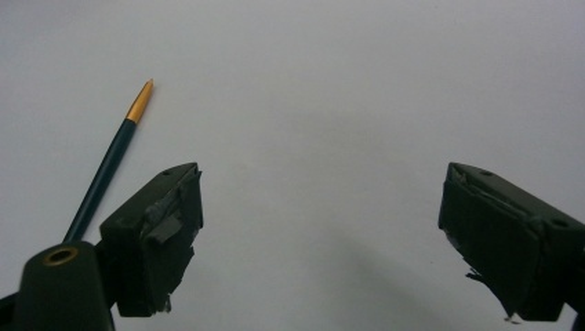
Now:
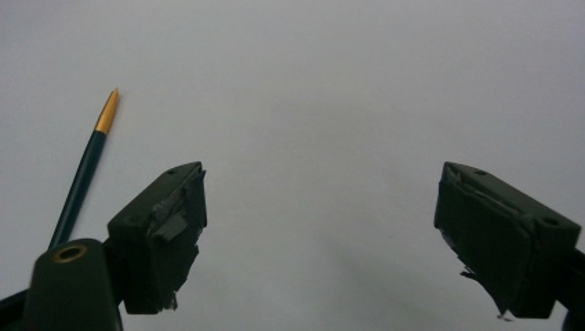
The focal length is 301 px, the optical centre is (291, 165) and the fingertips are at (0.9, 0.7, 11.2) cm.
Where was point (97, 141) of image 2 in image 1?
[127, 130]
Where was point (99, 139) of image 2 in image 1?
[129, 128]
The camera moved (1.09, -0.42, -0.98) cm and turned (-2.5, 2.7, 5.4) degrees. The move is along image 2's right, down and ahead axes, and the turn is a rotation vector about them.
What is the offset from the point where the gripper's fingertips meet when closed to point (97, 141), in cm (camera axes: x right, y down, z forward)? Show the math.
In image 1: (127, 130)
Lens distortion: small
Corrected for the turn = (127, 130) rotated by (2.5, -2.7, -5.4) degrees = (104, 132)
Parallax in y = 132 - 141 = -9 px, too small to triangulate
Depth by eye ~ 18.3 cm
Right of the camera ~ -12.0 cm
Down from the camera ~ -1.5 cm
Offset = (right, down, depth) - fingertips = (-12.0, -1.5, 18.3) - (0.9, 0.7, 11.2) = (-12.9, -2.2, 7.1) cm
Between the fingers? no
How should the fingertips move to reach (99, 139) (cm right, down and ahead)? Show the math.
In image 1: (129, 128)
Lens distortion: small
Corrected for the turn = (129, 128) rotated by (2.5, -2.7, -5.4) degrees = (106, 130)
Parallax in y = 130 - 139 = -9 px, too small to triangulate
Depth by eye ~ 18.4 cm
Right of the camera ~ -11.9 cm
Down from the camera ~ -1.6 cm
Offset = (right, down, depth) - fingertips = (-11.9, -1.6, 18.4) - (0.9, 0.7, 11.2) = (-12.8, -2.3, 7.2) cm
Between the fingers? no
